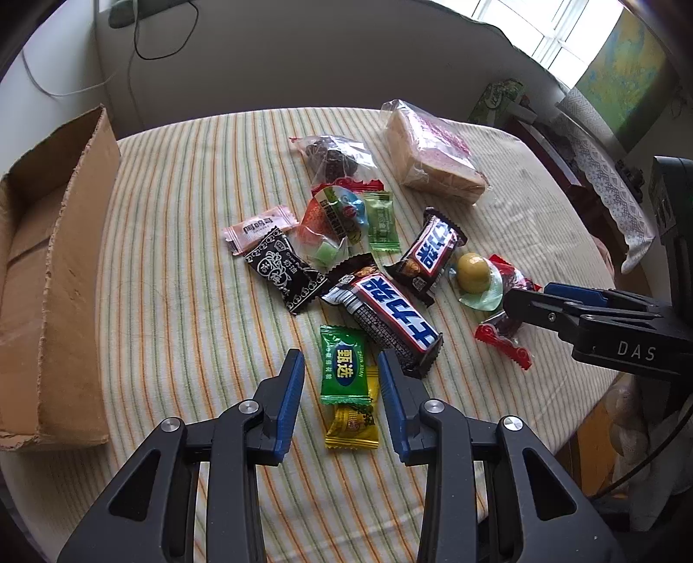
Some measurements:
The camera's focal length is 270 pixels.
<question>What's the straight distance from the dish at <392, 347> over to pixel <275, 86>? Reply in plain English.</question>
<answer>This photo doesn't show any dish.</answer>
<question>Find a green candy and give the pixel.</question>
<answer><343, 366></answer>
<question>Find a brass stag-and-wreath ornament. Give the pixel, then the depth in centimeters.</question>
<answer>No brass stag-and-wreath ornament in view, so I can't say.</answer>
